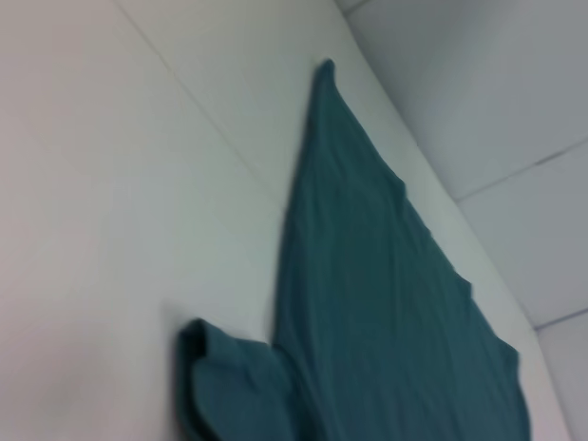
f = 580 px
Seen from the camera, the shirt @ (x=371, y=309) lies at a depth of 0.470 m.
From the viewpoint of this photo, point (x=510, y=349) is 0.826 m away.
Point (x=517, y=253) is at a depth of 1.120 m.
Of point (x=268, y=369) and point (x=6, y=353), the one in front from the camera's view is point (x=6, y=353).
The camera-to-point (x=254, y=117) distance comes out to 0.440 m.
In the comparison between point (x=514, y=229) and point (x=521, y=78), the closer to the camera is point (x=521, y=78).
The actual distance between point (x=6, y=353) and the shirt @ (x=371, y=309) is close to 0.325 m.
